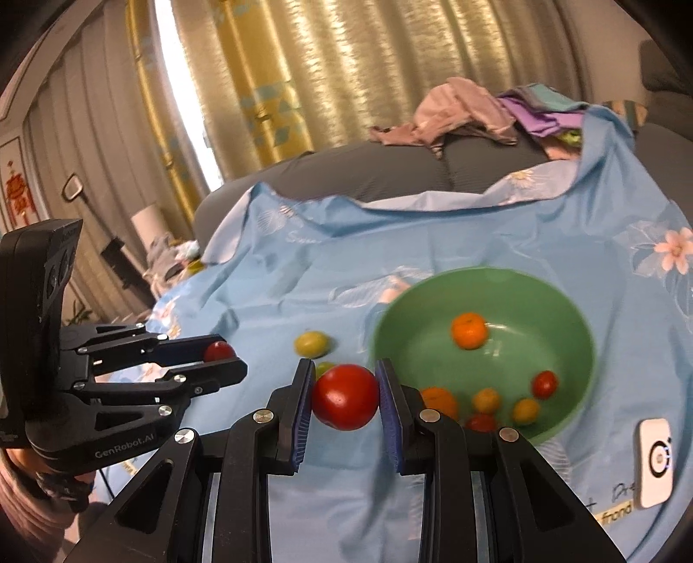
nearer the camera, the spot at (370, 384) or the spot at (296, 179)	The spot at (370, 384)
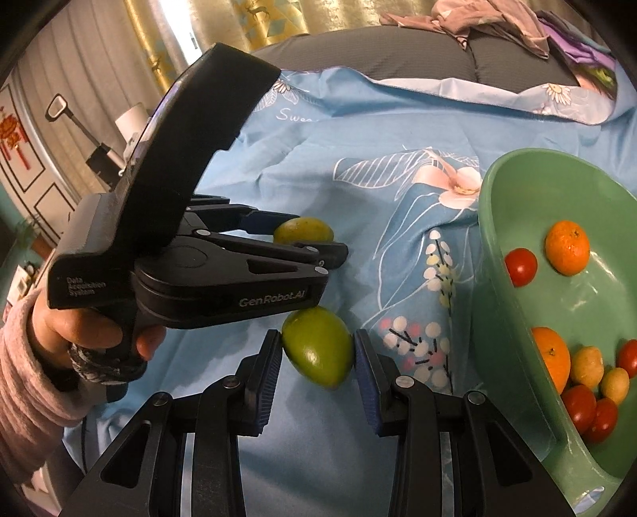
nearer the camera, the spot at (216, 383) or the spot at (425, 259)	The spot at (216, 383)
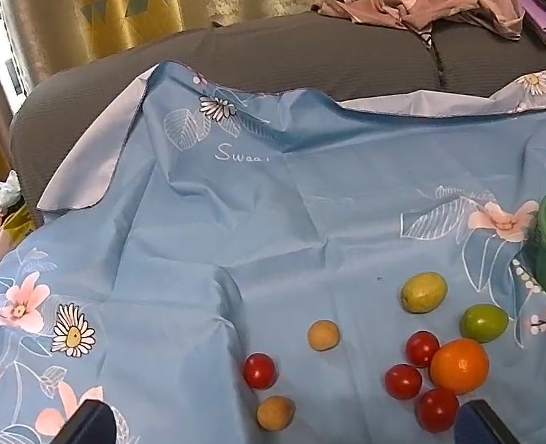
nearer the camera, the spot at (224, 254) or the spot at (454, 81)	The spot at (224, 254)
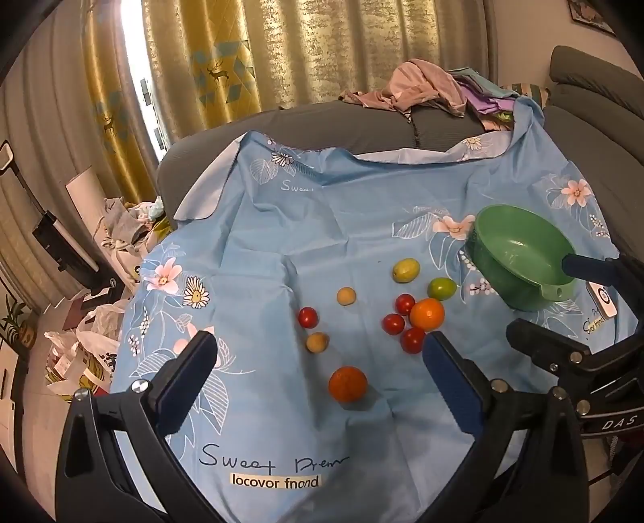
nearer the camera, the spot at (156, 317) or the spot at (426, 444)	The spot at (426, 444)
